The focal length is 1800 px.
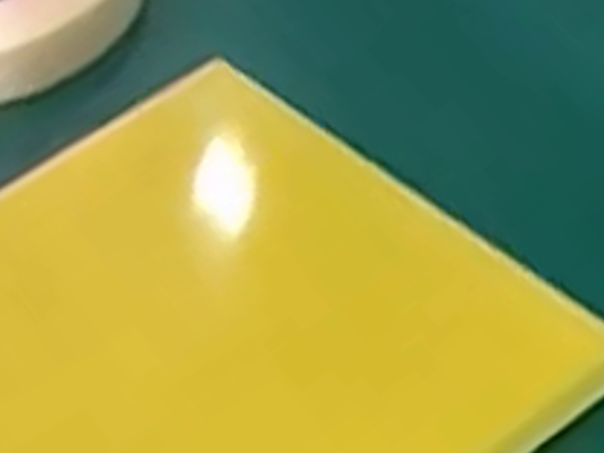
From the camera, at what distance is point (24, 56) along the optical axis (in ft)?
1.629

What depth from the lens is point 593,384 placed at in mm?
415

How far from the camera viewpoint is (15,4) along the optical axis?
1.675 feet

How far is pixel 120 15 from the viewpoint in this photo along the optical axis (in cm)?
51.6
